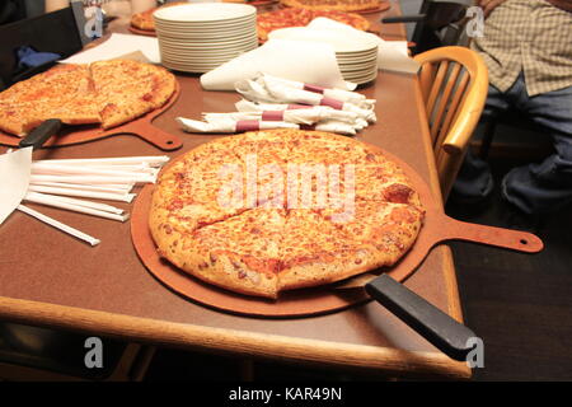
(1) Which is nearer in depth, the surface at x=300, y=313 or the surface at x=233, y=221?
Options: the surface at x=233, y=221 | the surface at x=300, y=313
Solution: the surface at x=300, y=313
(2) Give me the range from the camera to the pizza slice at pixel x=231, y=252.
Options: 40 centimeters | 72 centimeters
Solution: 72 centimeters
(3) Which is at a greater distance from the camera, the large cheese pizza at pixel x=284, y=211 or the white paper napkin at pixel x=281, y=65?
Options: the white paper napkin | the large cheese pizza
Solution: the white paper napkin
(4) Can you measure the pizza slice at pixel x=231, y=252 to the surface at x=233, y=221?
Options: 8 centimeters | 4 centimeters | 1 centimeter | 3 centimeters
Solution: 8 centimeters
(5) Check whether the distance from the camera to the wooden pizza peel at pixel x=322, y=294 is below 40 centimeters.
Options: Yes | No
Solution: No
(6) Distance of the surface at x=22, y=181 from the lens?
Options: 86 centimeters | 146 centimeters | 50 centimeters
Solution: 86 centimeters
